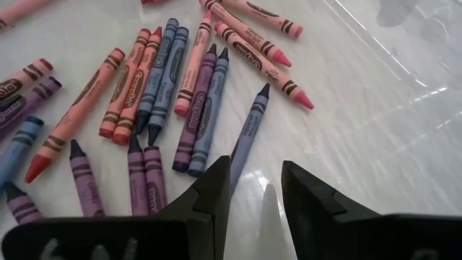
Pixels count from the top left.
Operator: From the viewpoint of someone facing the lens, which side is the blue crayon at pixel 149,94 on when compared to the blue-purple crayon at pixel 13,157, right or left?
Robot: left
Operator: To approach the blue-purple crayon at pixel 13,157 from its side facing toward the gripper, should you come in from the left or right, in the camera's view?
Robot: right
Operator: Suppose the arm on whichever side of the frame is closer handles the blue crayon at pixel 149,94. Is that the right-side arm?
Robot: no
